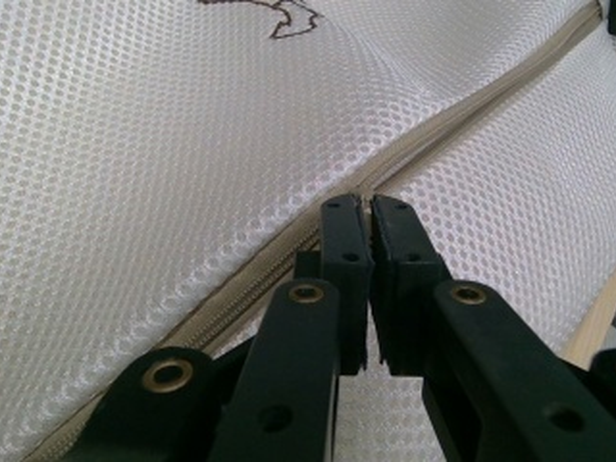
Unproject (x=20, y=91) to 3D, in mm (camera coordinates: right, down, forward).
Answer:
(-105, -51, 160)

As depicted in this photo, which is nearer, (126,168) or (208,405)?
(208,405)

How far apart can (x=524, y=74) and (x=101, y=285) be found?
194 millimetres

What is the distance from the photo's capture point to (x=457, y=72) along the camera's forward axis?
0.600ft

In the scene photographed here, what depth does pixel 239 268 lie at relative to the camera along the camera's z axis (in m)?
0.12

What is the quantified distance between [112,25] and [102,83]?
28 millimetres

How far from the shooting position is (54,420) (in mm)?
105

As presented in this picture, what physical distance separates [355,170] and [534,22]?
5.63 inches

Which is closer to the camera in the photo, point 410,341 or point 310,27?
point 410,341

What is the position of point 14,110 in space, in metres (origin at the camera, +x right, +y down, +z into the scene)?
(-0.105, -0.043, 0.157)

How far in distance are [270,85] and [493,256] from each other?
0.360 feet

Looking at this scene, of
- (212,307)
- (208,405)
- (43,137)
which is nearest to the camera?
(208,405)

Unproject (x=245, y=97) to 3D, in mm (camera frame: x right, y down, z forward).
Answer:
(-25, -54, 170)

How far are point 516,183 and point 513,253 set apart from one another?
3.0 cm

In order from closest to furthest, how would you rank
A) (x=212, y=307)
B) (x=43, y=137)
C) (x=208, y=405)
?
(x=208, y=405)
(x=212, y=307)
(x=43, y=137)

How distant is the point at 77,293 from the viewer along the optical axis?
13.3 centimetres

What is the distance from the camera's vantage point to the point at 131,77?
17.8 centimetres

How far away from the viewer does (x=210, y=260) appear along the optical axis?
0.389ft

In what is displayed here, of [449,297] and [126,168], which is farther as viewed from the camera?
[126,168]

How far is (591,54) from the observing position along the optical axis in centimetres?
21.6

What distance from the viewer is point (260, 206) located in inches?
4.94

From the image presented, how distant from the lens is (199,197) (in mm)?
145
